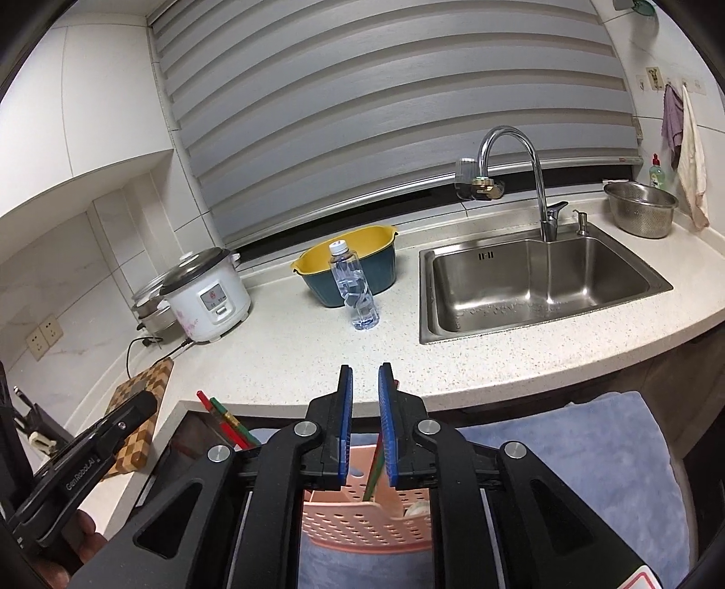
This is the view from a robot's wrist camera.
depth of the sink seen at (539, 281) Roughly 28.7 inches.
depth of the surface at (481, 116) Roughly 25.3 inches.
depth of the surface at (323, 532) Roughly 8.8 inches.
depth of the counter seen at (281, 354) Roughly 22.7 inches.
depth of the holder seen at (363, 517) Roughly 7.3 inches.
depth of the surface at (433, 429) Roughly 3.0 inches.
